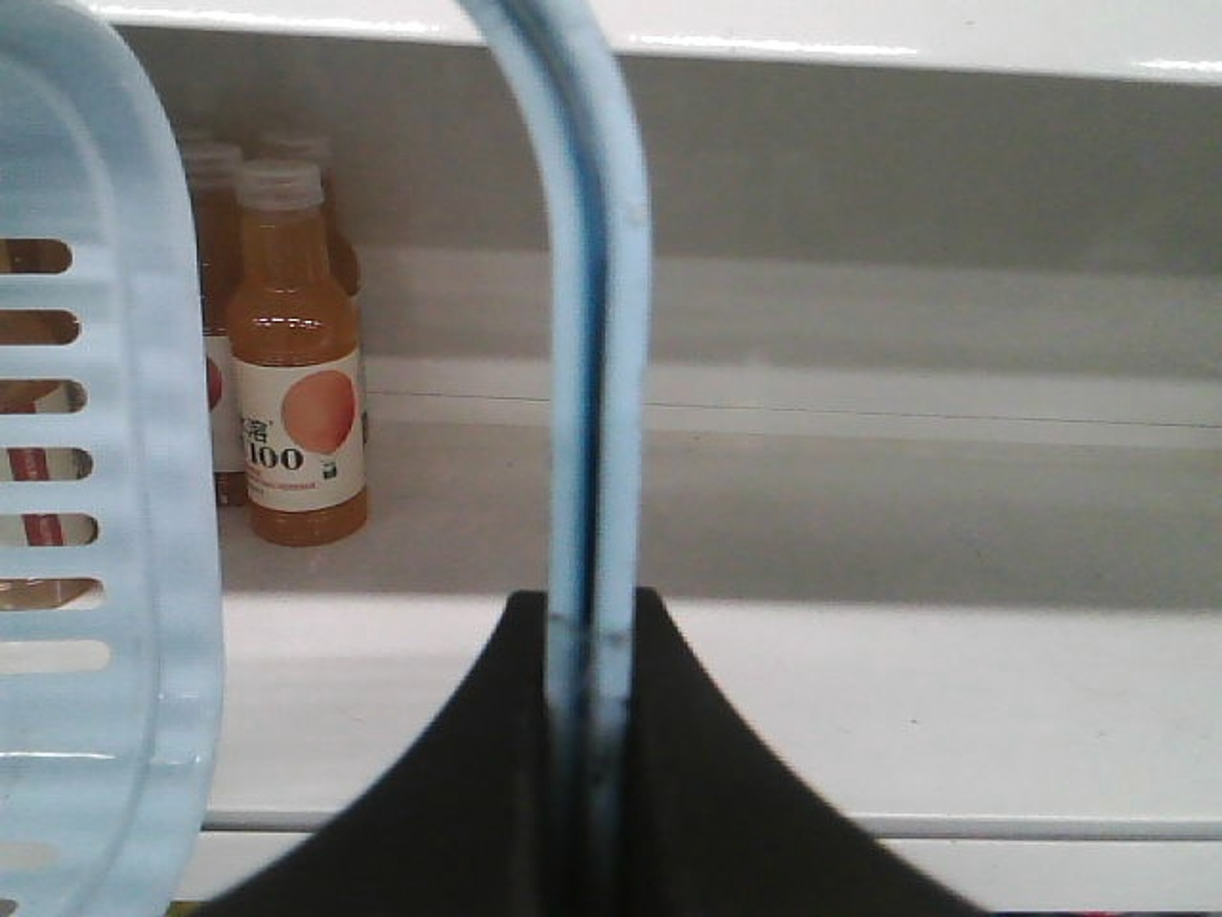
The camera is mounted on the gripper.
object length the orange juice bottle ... 8.1 in
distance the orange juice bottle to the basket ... 9.9 in
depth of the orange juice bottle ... 19.4 in
